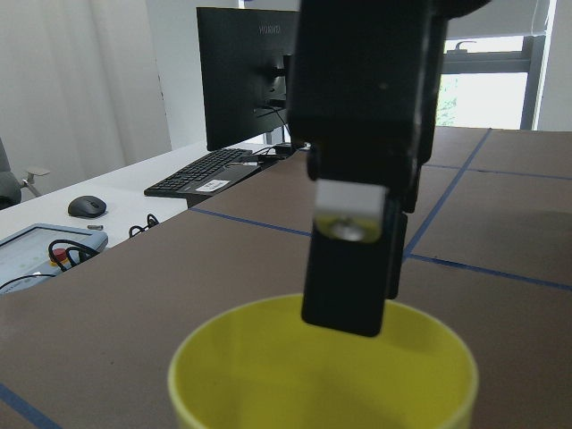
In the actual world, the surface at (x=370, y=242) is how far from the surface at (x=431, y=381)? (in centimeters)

Looks like 5.9 cm.

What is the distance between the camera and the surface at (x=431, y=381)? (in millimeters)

It's about 128 mm away.

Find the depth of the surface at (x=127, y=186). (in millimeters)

Its depth is about 1212 mm.

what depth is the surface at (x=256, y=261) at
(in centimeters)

It's 56.3 cm away.

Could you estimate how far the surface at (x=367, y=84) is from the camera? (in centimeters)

It's roughly 8.7 cm from the lens.

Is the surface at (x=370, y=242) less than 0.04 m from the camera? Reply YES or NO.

NO

